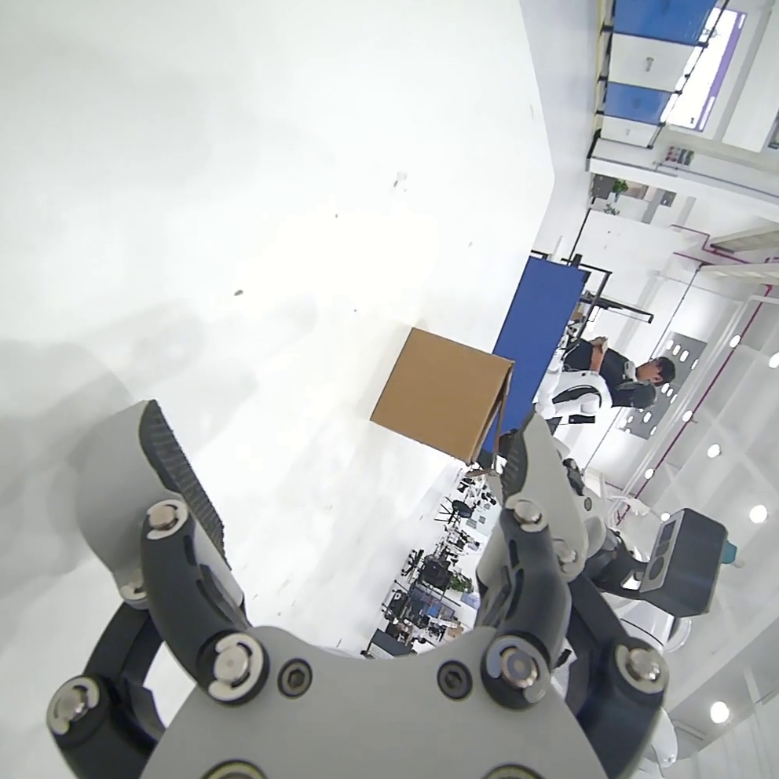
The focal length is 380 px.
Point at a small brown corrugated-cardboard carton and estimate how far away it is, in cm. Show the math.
Location: (444, 391)
Endpoints: (423, 443), (465, 346)
Apparent span = √((465 − 423)² + (443 − 346)²) = 106 px
True span ≈ 8.0 cm
Depth = focal length × true span / apparent span = 380 × 8.0 / 106 = 28.7 cm
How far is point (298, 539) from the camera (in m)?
0.260
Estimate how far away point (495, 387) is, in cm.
27.7
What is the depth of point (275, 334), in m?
0.147
